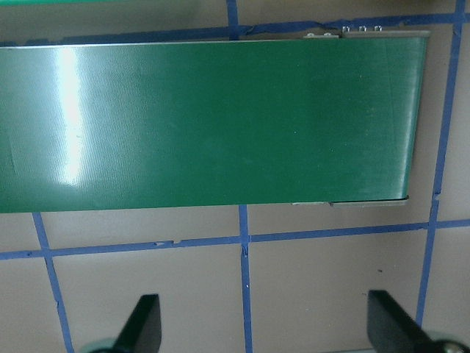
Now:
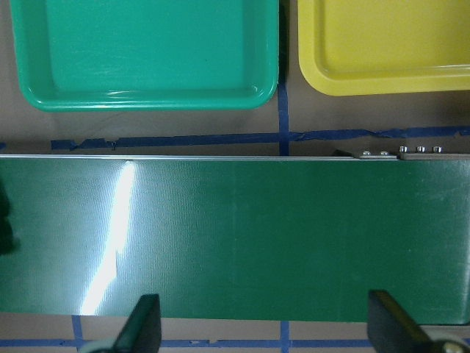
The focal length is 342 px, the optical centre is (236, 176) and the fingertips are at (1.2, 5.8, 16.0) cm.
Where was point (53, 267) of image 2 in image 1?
[6, 167]
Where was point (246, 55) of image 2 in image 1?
out of view
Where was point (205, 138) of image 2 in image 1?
[153, 34]
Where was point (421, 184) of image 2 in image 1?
[361, 63]
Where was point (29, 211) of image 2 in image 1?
out of view
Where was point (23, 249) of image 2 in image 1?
out of view
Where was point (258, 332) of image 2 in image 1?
[219, 230]
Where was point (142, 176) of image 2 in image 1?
[79, 65]
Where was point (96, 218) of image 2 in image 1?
[45, 112]
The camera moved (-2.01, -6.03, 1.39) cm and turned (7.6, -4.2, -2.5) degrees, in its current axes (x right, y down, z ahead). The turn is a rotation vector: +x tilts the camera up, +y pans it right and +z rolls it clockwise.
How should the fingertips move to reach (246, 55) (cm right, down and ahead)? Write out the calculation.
Match in image 1: out of view, so can't triangulate
Depth ≈ 33.9 cm
Right of the camera = (x − centre x) × depth / focal length = (246 − 236) × 33.9 / 342 = 1.0 cm
Down from the camera = (y − centre y) × depth / focal length = (55 − 176) × 33.9 / 342 = -12.0 cm
Offset = (right, down, depth) − fingertips = (1.0, -12.0, 33.9) − (1.2, 5.8, 16.0) = (-0.2, -17.8, 17.9) cm
Is that point where the fingertips would close? no
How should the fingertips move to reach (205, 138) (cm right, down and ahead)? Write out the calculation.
Match in image 1: (153, 34)
Lens distortion: small
Corrected for the turn = (153, 34) rotated by (-7.6, 4.2, 2.5) degrees = (187, 84)
Shift in y = 84 − 138 = -54 px
Pixels from centre = 84 − 176 = -92 px
Depth = (focal length × move down − pixels from centre × move ahead) / shift = (342 × (-6.03) − (-92) × 1.39) / (-54) = (-2062.26 − (-127.88)) / (-54) = -1934.38 / (-54) = 35.8 cm
Right of the camera = (x − centre x) × depth / focal length = (205 − 236) × 35.8 / 342 = -3.2 cm
Down from the camera = (y − centre y) × depth / focal length = (138 − 176) × 35.8 / 342 = -4.0 cm
Offset = (right, down, depth) − fingertips = (-3.2, -4.0, 35.8) − (1.2, 5.8, 16.0) = (-4.4, -9.8, 19.8) cm
Is that point where the fingertips would close? no
